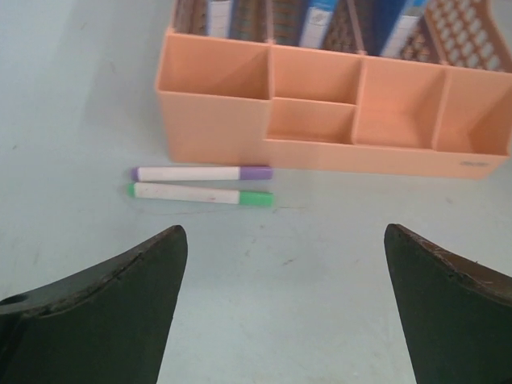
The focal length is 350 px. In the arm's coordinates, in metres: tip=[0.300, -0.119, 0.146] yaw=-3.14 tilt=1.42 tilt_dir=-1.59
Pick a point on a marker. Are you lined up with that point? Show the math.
Marker: at (141, 189)
Going straight down, the gripper lands at: (252, 305)
Gap right in the image ≈ -0.098 m
Gap up in the image ≈ 0.087 m
Image right, in the arm's axes = (cos(yaw), sin(yaw)) = (cos(-3.14), sin(-3.14)) = (-1.000, -0.002)
Image up, in the arm's axes = (-sin(yaw), cos(yaw)) = (0.002, -1.000)
Move = gap right × image right + gap up × image up = -0.098 × (-1.000, -0.002) + 0.087 × (0.002, -1.000) = (0.098, -0.087) m
Target = tip + move = (0.300, -0.119) + (0.098, -0.087) = (0.398, -0.206) m
Distance to move = √(0.098² + (-0.087)²) = 0.131 m
Lined up (within 0.02 m)? 0.131 ≥ 0.02, so no
